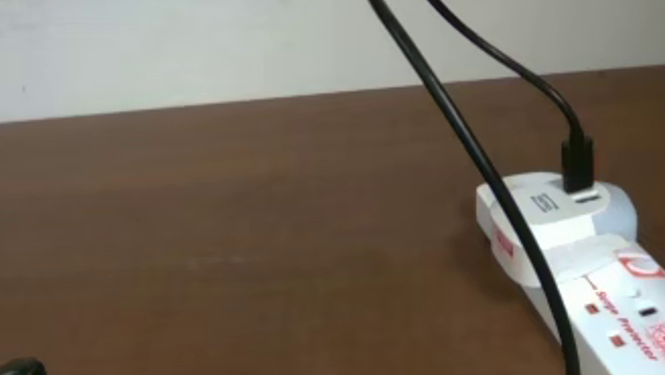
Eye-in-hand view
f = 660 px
What is the distance between the camera and the spot at (349,258)? Use a full sentence.
Answer: The distance between the camera and the spot at (349,258) comes out to 16.0 in.
What is the distance between the camera and the spot at (619,373)? Use a full sentence.
Answer: The distance between the camera and the spot at (619,373) comes out to 10.7 in.
What is the distance between the camera and the spot at (339,228)? Use a full sentence.
Answer: The distance between the camera and the spot at (339,228) comes out to 17.2 in.
